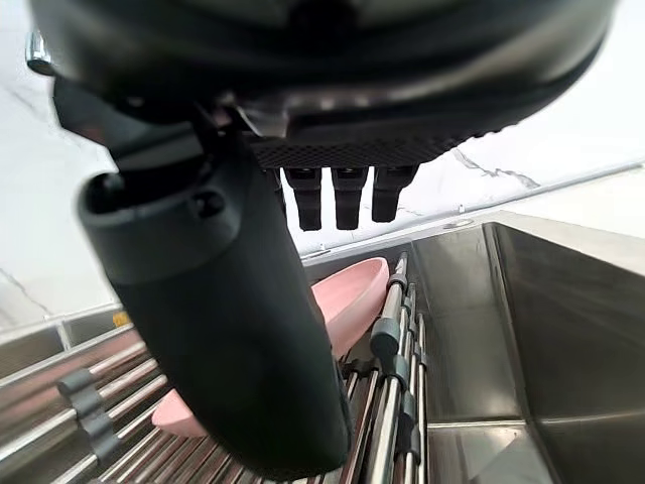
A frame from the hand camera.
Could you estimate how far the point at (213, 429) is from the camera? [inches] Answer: 2.6 inches
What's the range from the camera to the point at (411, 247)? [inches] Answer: 11.5 inches
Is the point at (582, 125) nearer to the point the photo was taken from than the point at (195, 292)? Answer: no
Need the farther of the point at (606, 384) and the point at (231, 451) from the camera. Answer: the point at (606, 384)
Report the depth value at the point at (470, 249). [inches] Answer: 10.9 inches
